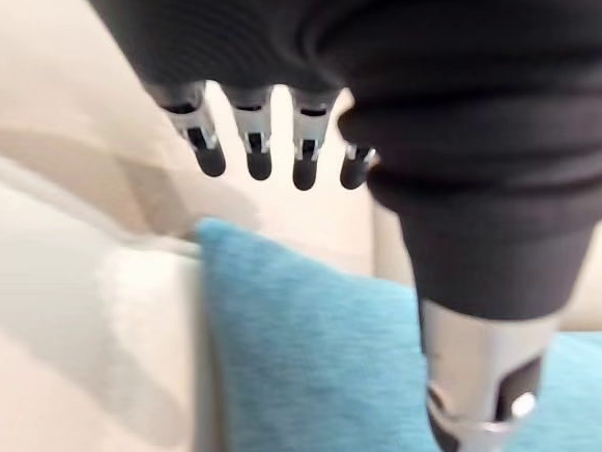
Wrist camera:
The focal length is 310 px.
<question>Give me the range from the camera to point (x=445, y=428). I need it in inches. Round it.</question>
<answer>Seen from the camera, point (x=445, y=428) lies at a depth of 3 in.</answer>
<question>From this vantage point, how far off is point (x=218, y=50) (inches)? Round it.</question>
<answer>From the lens, point (x=218, y=50) is about 3 in away.</answer>
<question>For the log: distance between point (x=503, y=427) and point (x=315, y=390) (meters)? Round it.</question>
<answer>The direct distance between point (x=503, y=427) and point (x=315, y=390) works out to 0.08 m.</answer>
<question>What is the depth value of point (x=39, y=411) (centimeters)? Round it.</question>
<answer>In this image, the depth of point (x=39, y=411) is roughly 8 cm.</answer>
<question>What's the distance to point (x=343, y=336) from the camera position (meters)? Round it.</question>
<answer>Point (x=343, y=336) is at a depth of 0.14 m.</answer>
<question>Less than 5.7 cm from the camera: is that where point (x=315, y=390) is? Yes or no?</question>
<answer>No</answer>
